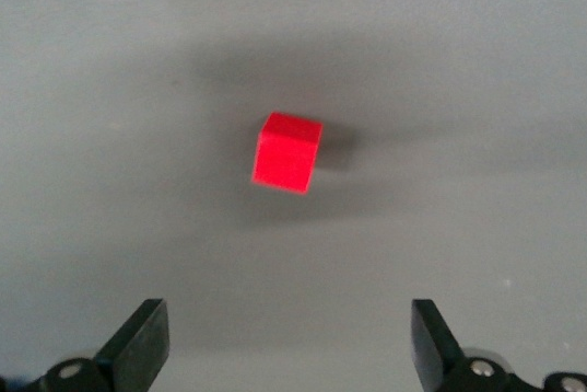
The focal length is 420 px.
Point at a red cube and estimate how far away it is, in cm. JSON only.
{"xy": [288, 141], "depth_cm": 24.9}
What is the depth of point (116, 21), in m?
0.262
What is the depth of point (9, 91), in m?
0.294
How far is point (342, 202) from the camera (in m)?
0.306
